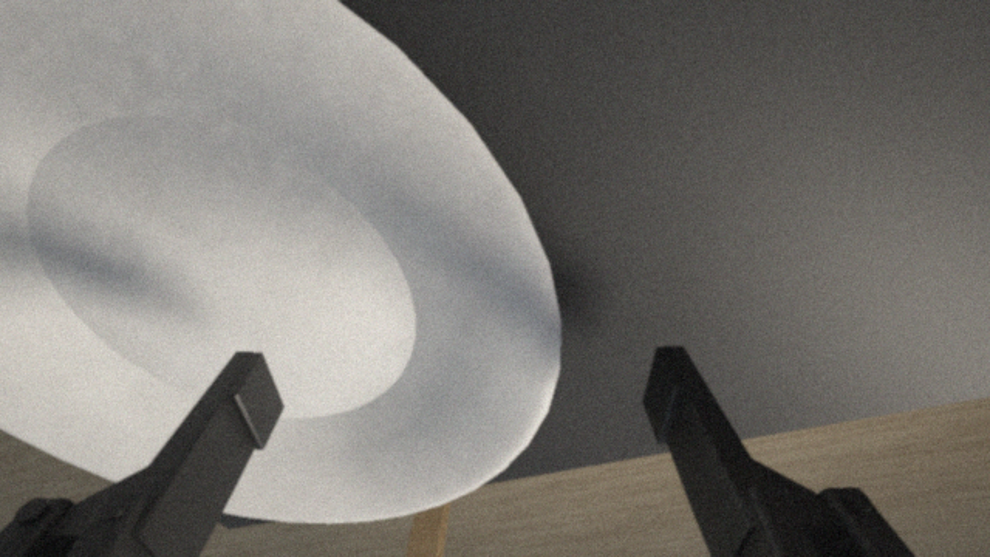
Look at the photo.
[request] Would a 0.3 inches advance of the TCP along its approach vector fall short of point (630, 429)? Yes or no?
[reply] yes
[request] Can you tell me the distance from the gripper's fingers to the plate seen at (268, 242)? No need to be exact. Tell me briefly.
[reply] Roughly 3 inches.
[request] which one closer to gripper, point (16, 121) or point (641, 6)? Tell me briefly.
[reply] Should be point (641, 6).
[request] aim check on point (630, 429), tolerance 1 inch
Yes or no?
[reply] no
